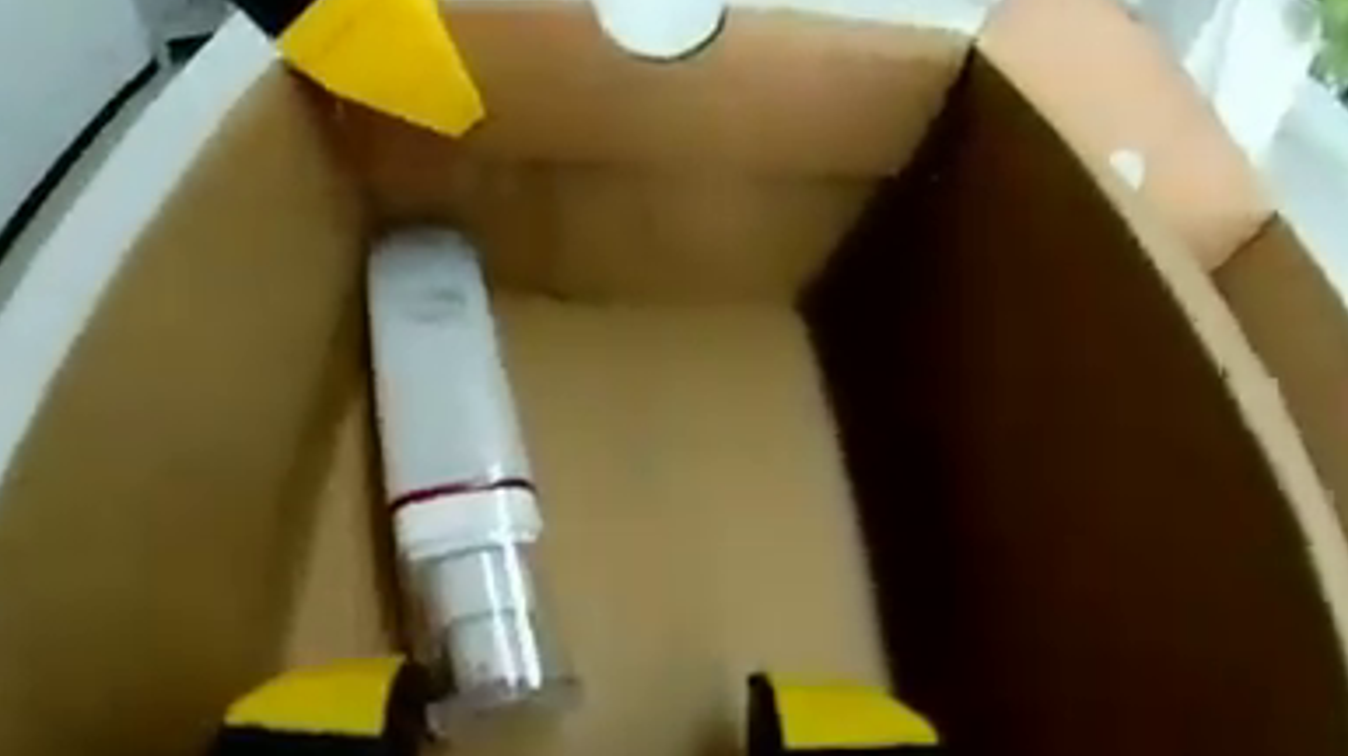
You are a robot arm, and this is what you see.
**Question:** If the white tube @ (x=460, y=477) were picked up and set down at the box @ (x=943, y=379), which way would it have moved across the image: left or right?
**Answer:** right

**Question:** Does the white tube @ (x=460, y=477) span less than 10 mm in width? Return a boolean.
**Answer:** false

